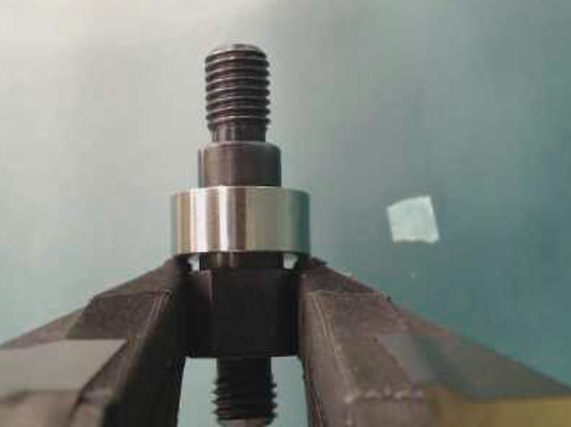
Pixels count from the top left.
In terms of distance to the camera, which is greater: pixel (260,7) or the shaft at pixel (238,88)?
pixel (260,7)
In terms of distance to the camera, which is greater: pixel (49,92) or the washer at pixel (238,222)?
pixel (49,92)
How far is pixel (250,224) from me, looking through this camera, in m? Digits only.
0.147
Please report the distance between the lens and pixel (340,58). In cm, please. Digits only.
24.1
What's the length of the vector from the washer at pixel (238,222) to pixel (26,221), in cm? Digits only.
11.4
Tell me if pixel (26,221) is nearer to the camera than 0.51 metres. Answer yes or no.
yes
